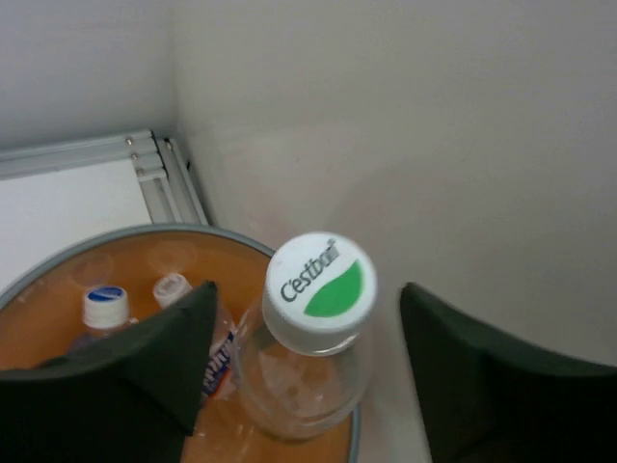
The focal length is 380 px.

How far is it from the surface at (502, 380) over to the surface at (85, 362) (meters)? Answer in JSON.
{"estimate_m": 0.081}
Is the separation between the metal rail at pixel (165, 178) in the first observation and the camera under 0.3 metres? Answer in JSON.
{"estimate": false}
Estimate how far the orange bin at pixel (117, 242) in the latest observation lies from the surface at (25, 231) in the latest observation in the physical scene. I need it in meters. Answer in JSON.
{"estimate_m": 0.312}
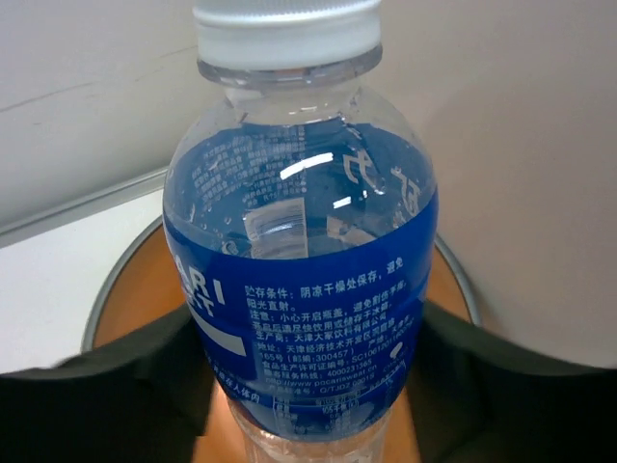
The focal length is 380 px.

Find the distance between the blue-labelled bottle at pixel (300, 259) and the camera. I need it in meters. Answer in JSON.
{"estimate_m": 0.077}
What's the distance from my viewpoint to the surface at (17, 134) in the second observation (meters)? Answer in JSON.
{"estimate_m": 0.486}
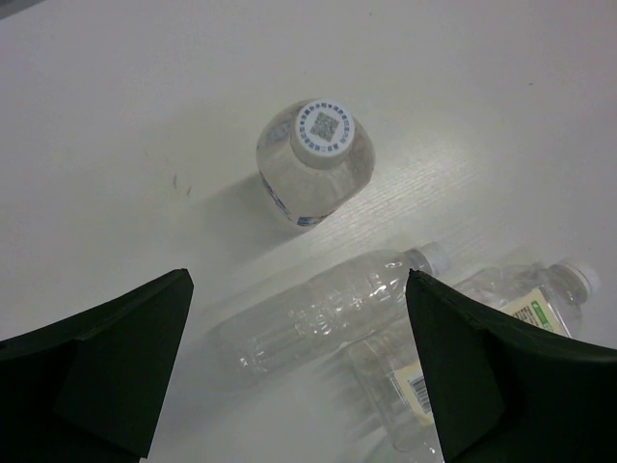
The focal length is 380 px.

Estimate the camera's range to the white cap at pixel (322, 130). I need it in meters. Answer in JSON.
{"estimate_m": 0.178}
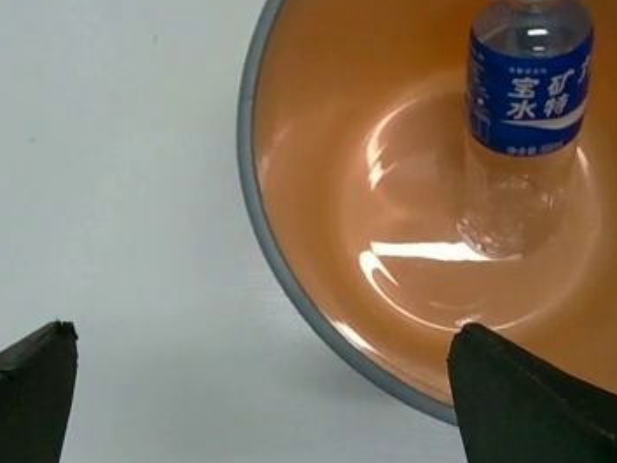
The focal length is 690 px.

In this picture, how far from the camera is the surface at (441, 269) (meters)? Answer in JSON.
{"estimate_m": 0.488}
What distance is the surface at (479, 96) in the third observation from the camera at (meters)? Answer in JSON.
{"estimate_m": 0.391}
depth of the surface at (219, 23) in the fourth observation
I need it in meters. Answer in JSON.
{"estimate_m": 0.537}
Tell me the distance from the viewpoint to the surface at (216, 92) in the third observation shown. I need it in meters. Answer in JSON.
{"estimate_m": 0.371}
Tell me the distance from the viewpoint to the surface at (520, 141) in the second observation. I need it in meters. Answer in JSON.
{"estimate_m": 0.187}
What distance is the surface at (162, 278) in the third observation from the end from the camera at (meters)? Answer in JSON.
{"estimate_m": 0.277}
